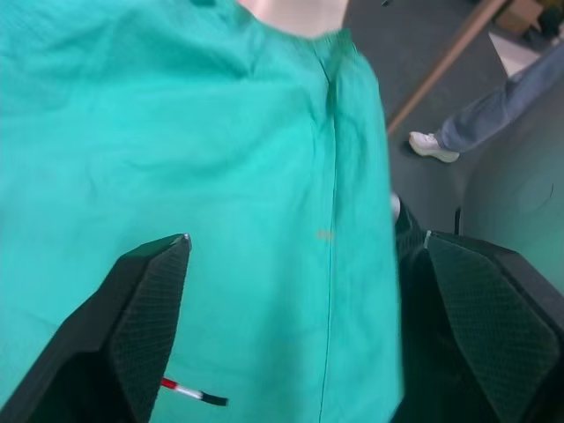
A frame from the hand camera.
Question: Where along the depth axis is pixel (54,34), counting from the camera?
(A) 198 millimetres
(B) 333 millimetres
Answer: A

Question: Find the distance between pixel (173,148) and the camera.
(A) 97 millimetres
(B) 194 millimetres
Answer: B

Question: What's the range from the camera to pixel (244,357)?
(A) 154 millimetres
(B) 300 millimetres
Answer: A

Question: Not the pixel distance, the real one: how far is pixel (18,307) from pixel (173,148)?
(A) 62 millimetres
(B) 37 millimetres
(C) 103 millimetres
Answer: C

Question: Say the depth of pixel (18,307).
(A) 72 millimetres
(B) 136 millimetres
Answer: B

